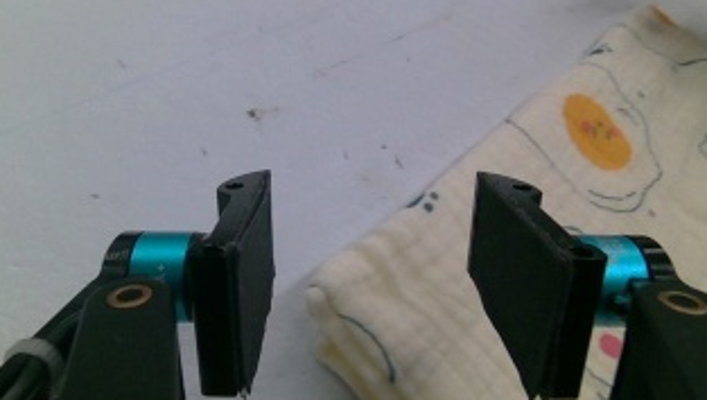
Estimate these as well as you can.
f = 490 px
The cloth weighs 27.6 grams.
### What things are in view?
A printed cloth and two gripper fingers

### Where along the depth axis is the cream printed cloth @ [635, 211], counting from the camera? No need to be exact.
From the viewpoint of this photo, the cream printed cloth @ [635, 211] is 21 centimeters away.

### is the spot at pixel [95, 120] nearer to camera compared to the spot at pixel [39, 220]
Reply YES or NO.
NO.

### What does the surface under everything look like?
A pale, whitish surface with small dark marks

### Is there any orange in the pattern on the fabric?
Yes, there is

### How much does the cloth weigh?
27.6 grams

